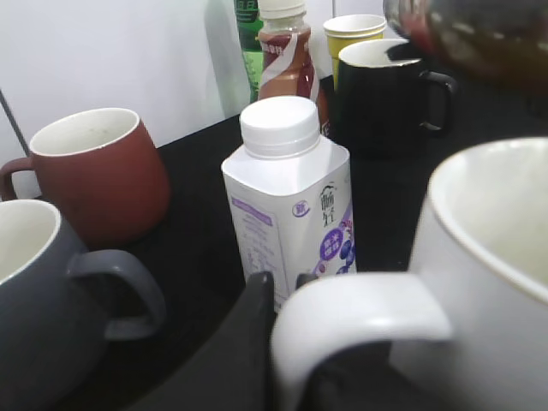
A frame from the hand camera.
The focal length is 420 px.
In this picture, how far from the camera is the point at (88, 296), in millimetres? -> roughly 214 mm
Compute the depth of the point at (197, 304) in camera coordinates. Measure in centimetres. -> roughly 25.8 cm
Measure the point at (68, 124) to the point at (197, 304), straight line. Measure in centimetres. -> roughly 18.0 cm
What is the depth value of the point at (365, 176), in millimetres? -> roughly 354 mm
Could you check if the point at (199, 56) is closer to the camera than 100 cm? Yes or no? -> yes
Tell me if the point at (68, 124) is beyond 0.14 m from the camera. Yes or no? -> yes
